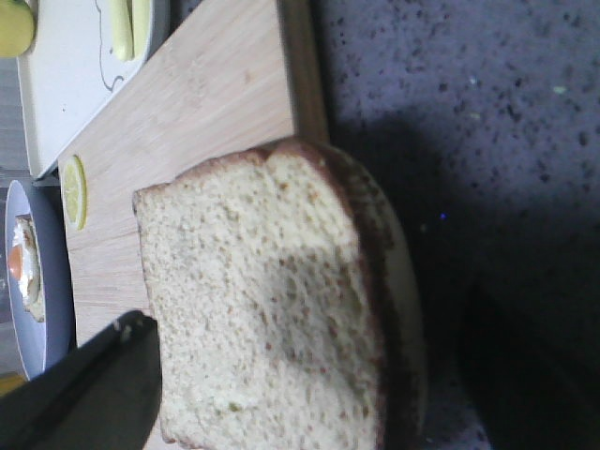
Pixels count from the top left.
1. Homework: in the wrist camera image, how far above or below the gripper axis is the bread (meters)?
up by 0.010 m
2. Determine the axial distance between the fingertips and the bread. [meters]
0.024 m
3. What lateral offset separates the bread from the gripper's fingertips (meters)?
left by 0.009 m
